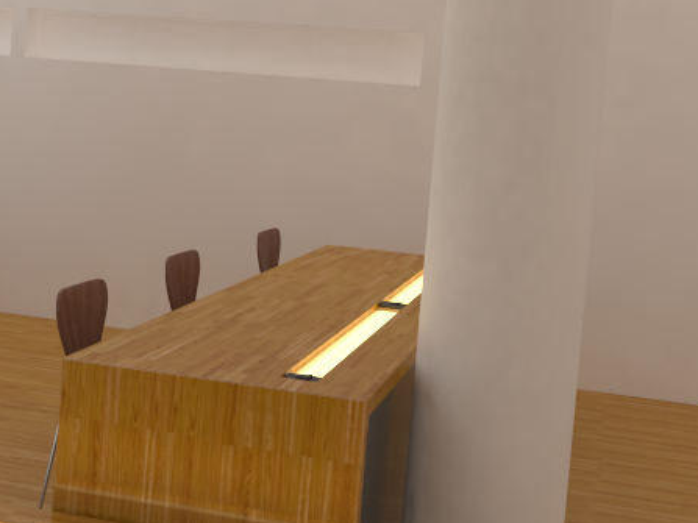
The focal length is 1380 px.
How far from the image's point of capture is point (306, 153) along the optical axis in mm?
6953

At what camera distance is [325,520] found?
3302 millimetres

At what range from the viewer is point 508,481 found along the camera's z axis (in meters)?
3.66

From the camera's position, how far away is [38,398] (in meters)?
5.51

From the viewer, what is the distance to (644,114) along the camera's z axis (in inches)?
261

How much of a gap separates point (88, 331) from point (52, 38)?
144 inches

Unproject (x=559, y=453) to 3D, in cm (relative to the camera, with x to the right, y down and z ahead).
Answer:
(54, 49, 372)

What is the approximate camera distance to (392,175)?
271 inches

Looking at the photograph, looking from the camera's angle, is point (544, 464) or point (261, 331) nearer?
point (544, 464)

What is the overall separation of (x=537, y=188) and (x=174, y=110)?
380 centimetres

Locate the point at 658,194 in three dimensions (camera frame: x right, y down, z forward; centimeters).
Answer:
(143, -32, 666)

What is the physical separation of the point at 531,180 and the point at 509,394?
1.80 ft

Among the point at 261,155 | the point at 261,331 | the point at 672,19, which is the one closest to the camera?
the point at 261,331

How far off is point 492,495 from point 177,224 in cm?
376

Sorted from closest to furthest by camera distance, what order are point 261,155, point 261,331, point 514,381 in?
point 514,381
point 261,331
point 261,155

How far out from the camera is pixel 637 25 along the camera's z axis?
6594mm

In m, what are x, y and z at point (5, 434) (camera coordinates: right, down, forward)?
(-1.23, 0.62, 4.93)

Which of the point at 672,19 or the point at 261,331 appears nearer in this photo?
the point at 261,331

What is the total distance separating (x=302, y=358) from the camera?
3680 millimetres

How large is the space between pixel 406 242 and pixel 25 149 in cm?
209

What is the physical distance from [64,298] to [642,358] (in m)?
3.58

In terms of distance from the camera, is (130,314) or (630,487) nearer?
(630,487)

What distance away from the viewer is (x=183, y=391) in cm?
334
